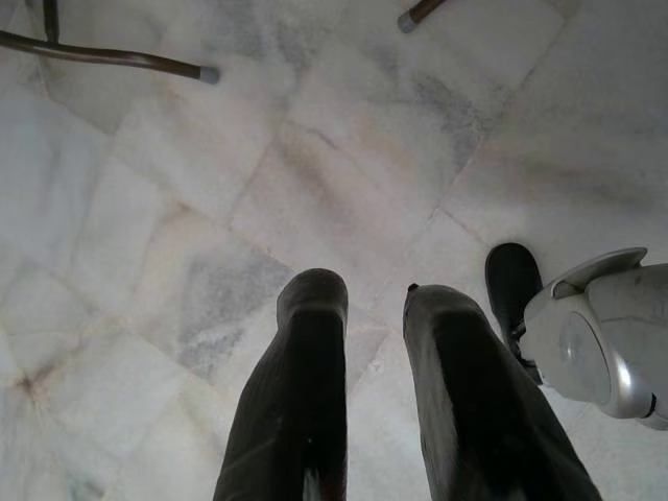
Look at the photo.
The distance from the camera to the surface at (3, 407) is 873 mm.
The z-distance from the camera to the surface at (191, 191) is 733 mm.
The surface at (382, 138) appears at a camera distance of 646 mm.
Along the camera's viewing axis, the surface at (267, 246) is 700 mm out.
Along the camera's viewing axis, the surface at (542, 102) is 592 mm out.
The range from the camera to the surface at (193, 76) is 685 mm.
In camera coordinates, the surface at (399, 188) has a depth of 643 mm.
